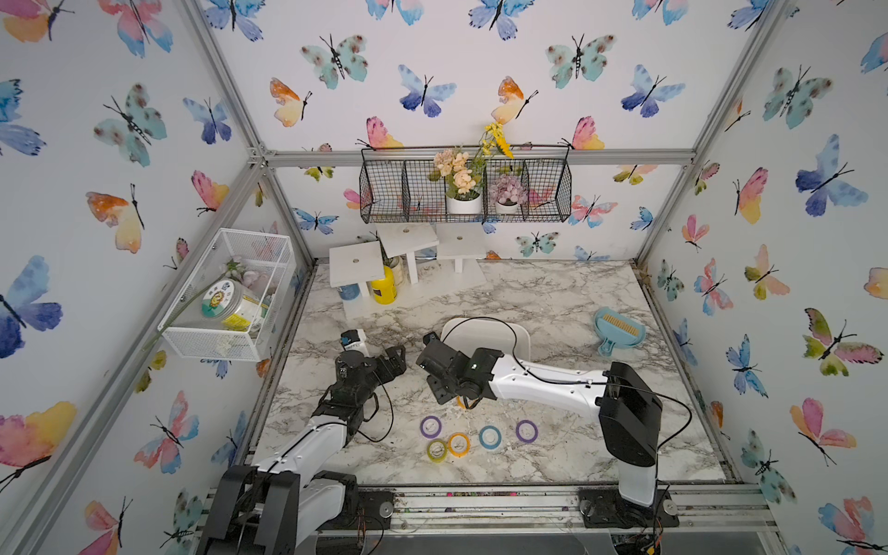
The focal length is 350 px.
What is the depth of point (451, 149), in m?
0.894
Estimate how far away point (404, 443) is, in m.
0.849
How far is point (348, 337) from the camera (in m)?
0.783
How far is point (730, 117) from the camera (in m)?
0.854
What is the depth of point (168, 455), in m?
0.683
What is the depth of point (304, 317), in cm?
108.8
